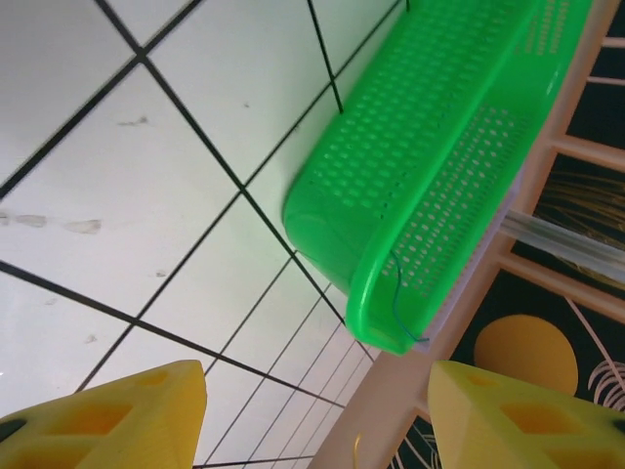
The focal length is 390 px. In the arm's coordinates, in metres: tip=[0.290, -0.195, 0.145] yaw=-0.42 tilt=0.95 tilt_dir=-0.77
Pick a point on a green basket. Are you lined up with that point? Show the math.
Green basket: at (406, 176)
Where the gripper would land if lowered vertically: (53, 185)
Gap right in the picture ≈ 0.143 m
Gap up in the picture ≈ -0.035 m (measured in the arm's xy plane; from this camera angle, the point appears above the landing spot)
Picture right, in the arm's axes = (cos(yaw), sin(yaw)) = (cos(-0.42), sin(-0.42)) = (0.913, -0.408)
Picture up, in the arm's axes = (-sin(yaw), cos(yaw)) = (0.408, 0.913)
Move = gap right * picture right + gap up * picture up = 0.143 * (0.913, -0.408) + (-0.035) * (0.408, 0.913) = (0.116, -0.090) m
New position = tip + move = (0.290, -0.195) + (0.116, -0.090) = (0.406, -0.285) m
Length of the move = sqrt(0.116^2 + (-0.090)^2) = 0.147 m
Lined up (within 0.02 m)? 0.147 >= 0.02, so no
